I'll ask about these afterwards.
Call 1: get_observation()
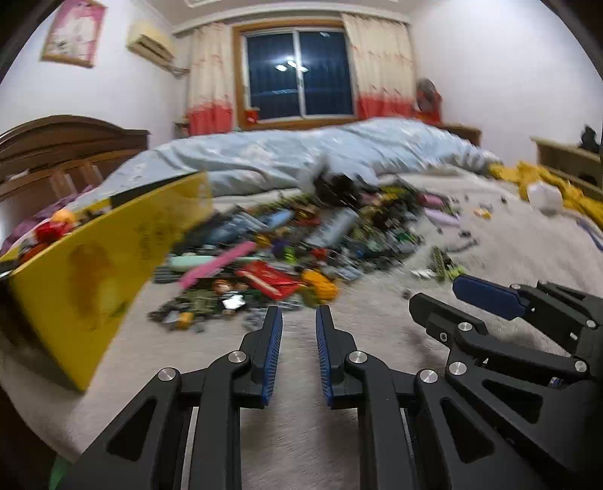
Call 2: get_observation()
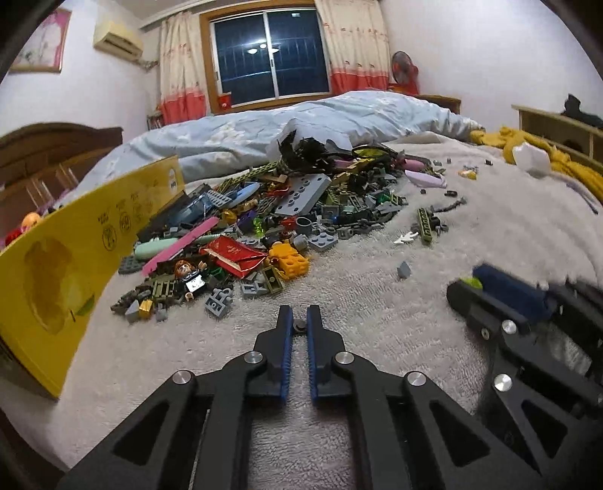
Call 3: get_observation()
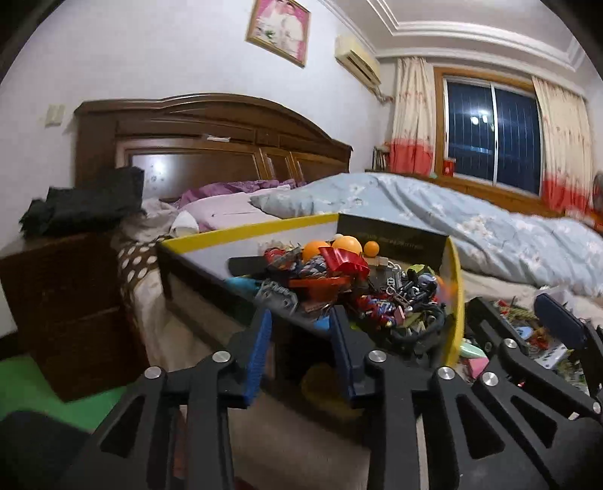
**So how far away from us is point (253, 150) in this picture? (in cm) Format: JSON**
{"result_cm": 114.4}

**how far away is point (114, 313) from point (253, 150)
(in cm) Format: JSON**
{"result_cm": 102.1}

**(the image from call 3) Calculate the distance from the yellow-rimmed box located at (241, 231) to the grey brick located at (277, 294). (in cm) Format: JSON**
{"result_cm": 18.7}

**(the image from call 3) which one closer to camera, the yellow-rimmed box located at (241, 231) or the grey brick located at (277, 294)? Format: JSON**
{"result": "grey brick"}

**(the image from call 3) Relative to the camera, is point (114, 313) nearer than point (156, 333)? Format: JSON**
{"result": false}

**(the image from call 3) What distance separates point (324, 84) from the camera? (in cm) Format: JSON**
{"result_cm": 157.2}

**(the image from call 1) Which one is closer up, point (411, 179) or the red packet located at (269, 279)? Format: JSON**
{"result": "red packet located at (269, 279)"}

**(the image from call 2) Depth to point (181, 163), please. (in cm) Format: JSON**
{"result_cm": 52.5}

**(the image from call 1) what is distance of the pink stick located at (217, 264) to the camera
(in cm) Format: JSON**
{"result_cm": 20.6}

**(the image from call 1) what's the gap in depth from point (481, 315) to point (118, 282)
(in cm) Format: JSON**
{"result_cm": 2.4}

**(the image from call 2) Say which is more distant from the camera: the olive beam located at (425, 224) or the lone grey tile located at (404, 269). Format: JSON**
{"result": "olive beam"}

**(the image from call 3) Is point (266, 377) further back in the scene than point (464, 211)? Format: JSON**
{"result": false}

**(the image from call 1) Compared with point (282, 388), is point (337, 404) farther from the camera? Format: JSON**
{"result": false}

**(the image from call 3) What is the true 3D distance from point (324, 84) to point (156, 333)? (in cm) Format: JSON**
{"result_cm": 205.6}

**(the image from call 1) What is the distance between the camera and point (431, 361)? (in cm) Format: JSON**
{"result_cm": 11.0}

